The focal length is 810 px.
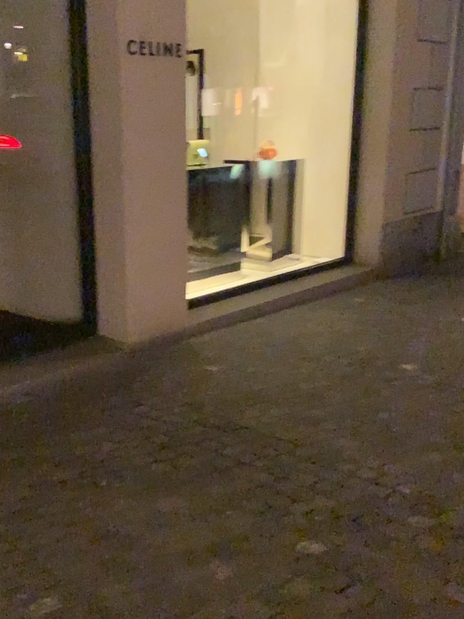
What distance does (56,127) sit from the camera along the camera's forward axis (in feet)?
14.9

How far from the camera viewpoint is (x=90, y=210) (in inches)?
183

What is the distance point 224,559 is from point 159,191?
259 cm

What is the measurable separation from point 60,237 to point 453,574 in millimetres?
3031

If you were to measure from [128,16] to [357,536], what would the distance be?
9.75 feet

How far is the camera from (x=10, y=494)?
302 centimetres

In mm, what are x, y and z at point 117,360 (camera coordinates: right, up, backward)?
(-644, -285, -4521)

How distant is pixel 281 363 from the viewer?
181 inches

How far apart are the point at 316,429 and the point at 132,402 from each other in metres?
0.91

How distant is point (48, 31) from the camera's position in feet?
14.5

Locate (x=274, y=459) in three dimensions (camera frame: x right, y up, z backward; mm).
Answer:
(178, -635, -3420)

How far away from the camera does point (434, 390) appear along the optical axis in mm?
4317

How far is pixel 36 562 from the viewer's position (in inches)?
101

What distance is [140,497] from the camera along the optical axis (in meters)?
3.05

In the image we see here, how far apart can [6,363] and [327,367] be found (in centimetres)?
176

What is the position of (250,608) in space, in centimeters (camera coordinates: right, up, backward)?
(6, -89, -239)

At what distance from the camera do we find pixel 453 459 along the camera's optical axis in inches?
138
